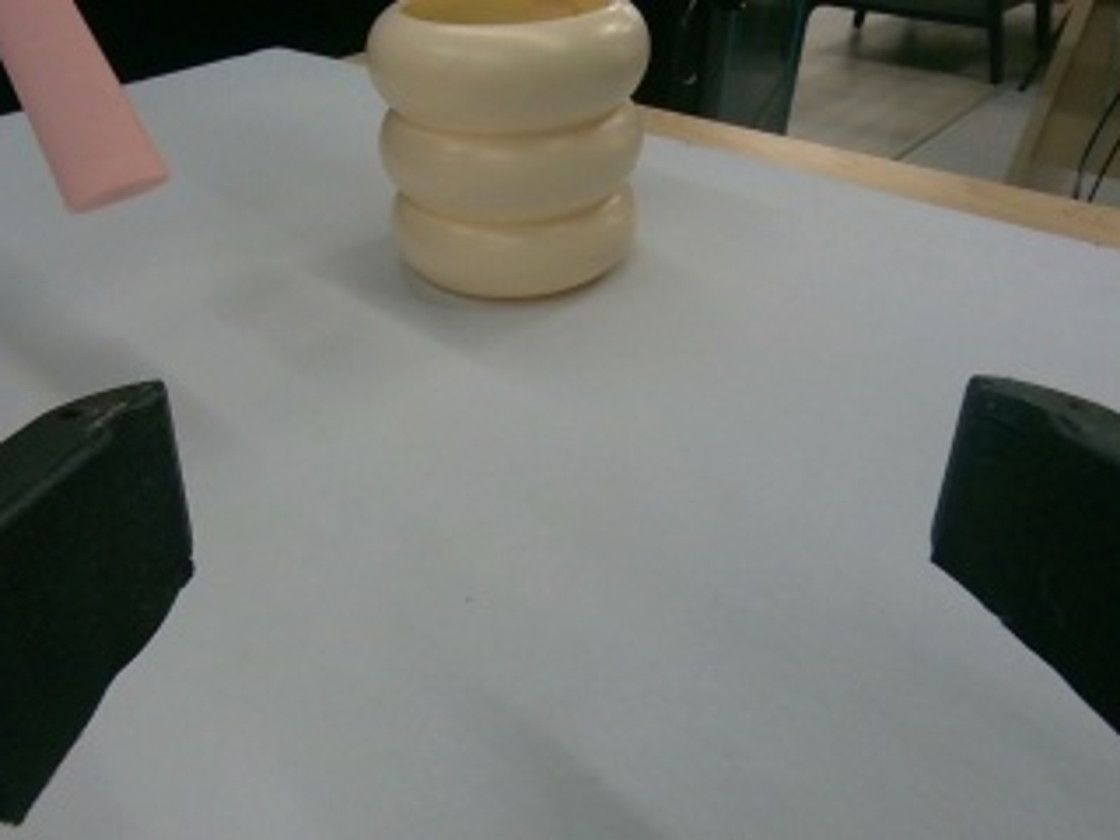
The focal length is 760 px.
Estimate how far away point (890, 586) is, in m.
0.188
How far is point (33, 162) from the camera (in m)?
0.449
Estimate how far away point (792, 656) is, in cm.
17.4
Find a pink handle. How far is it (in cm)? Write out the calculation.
Pixel: (103, 155)
Edges: (28, 110), (111, 73)
Size in the image = sqrt((111 - 28)^2 + (110 - 73)^2) = 91 px
True size: about 2.6 cm
Depth = focal length * true size / size in the image = 760 * 2.6 / 91 = 21.7 cm
